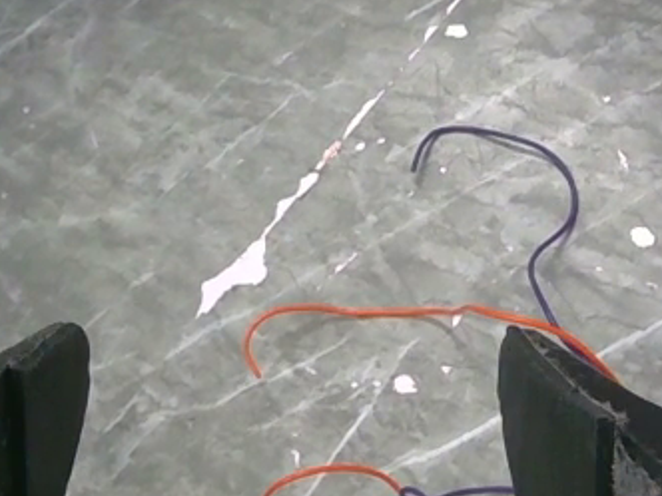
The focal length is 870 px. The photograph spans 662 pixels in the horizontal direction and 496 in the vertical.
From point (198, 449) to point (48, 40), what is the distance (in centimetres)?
22.4

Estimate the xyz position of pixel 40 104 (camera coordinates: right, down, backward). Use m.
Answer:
(-0.139, -0.069, -0.411)

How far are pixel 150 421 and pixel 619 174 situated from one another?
19.6 centimetres

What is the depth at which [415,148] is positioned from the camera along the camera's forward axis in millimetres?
333

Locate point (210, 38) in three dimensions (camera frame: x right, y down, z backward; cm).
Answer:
(-5.4, -9.4, -38.7)

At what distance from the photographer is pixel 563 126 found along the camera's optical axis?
31.5 cm

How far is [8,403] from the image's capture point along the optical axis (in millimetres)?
112

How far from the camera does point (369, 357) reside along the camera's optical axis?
1.020 feet

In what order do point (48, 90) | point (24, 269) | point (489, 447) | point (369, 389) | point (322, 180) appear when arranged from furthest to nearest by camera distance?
point (48, 90)
point (24, 269)
point (322, 180)
point (369, 389)
point (489, 447)

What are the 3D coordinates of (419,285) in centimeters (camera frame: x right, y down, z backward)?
(3.2, 1.4, -31.3)

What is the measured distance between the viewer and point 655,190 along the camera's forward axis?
0.295m

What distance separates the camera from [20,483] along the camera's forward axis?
0.380 ft

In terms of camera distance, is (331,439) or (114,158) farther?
(114,158)

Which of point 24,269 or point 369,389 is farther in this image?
point 24,269

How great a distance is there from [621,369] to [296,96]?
0.556 ft

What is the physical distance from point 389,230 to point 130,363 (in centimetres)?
11.7

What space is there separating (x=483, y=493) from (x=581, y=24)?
176 mm

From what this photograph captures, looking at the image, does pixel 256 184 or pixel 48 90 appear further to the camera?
pixel 48 90

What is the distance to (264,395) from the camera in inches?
12.61

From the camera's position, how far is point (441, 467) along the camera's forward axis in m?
0.289

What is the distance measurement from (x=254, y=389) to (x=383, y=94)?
126 millimetres

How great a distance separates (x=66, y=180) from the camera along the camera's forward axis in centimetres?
38.9

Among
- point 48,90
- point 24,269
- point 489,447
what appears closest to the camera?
point 489,447
